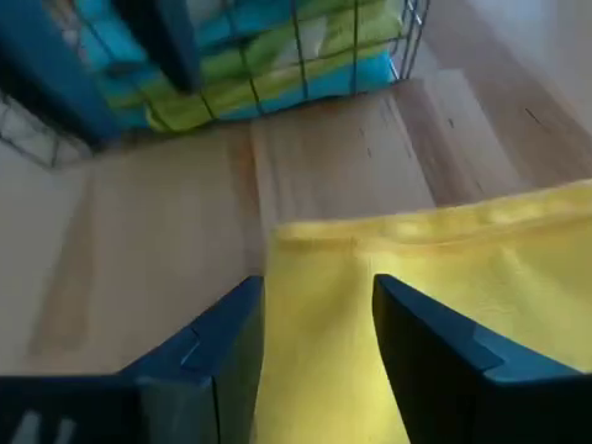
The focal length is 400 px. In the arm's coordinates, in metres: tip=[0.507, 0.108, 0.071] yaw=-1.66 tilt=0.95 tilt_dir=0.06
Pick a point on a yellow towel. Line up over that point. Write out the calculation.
Yellow towel: at (545, 260)
Where the gripper would land: (342, 357)
Error right in the image ≈ 0.088 m
Error up in the image ≈ 0.035 m
Image right, in the arm's axes = (cos(yaw), sin(yaw)) = (cos(-1.66), sin(-1.66)) = (-0.089, -0.996)
Image up, in the arm's axes = (-sin(yaw), cos(yaw)) = (0.996, -0.089)
Move = error right · image right + error up · image up = 0.088 · (-0.089, -0.996) + 0.035 · (0.996, -0.089) = (0.027, -0.091) m
New position = tip + move = (0.507, 0.108) + (0.027, -0.091) = (0.534, 0.017) m
Distance to move = √(0.027² + (-0.091)²) = 0.095 m
Lined up before moving (within 0.02 m)? 0.095 ≥ 0.02, so no
